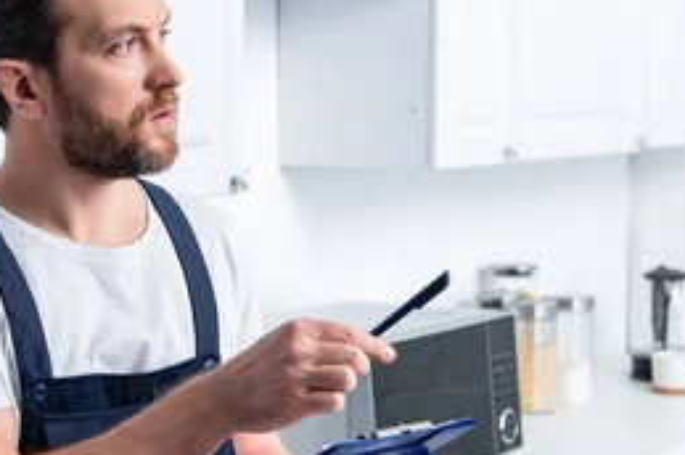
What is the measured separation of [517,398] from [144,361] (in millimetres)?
1458

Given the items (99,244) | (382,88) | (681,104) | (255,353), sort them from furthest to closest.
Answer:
(681,104) → (382,88) → (99,244) → (255,353)

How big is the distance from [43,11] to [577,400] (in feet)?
7.34

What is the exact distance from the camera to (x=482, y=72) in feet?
11.3

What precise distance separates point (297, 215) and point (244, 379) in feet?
6.13

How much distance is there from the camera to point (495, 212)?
163 inches

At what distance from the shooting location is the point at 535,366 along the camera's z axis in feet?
12.5

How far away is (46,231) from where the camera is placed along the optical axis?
196 centimetres

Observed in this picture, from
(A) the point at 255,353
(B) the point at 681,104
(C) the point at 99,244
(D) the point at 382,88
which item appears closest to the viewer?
(A) the point at 255,353

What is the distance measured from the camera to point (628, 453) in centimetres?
345

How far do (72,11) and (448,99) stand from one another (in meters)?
1.48

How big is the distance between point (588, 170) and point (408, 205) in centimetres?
79

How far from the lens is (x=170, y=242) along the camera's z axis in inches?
80.7

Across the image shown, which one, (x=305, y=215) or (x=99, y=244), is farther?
(x=305, y=215)

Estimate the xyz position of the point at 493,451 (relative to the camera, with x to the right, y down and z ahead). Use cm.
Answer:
(26, 38, 324)

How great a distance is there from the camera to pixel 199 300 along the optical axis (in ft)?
6.65

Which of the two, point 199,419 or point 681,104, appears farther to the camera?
point 681,104

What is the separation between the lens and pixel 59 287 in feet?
6.31

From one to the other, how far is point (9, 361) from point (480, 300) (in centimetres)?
213

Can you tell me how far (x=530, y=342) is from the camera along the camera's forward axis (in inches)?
151

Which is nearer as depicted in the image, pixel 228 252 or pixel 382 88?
pixel 228 252

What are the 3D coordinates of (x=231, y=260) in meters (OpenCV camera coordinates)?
(-0.13, 0.04, 2.12)

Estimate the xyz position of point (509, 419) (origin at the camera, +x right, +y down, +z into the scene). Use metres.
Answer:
(0.29, 0.33, 3.29)
